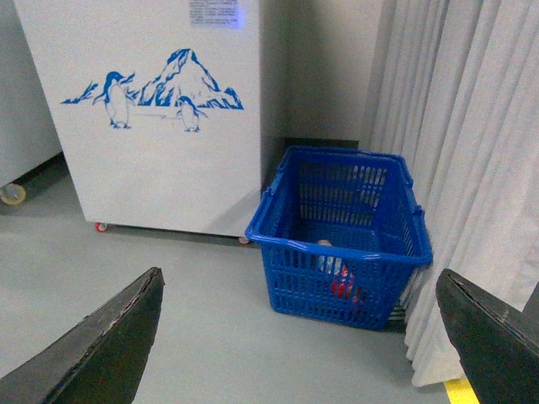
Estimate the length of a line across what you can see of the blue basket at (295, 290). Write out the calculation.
Actual size: about 34.1 cm
Edge pixels: (249, 223), (431, 249)
Apparent size = sqrt((431 - 249)^2 + (249 - 223)^2) = 184 px
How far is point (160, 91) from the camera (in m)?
0.74
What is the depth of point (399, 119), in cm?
88.3
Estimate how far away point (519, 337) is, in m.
0.07
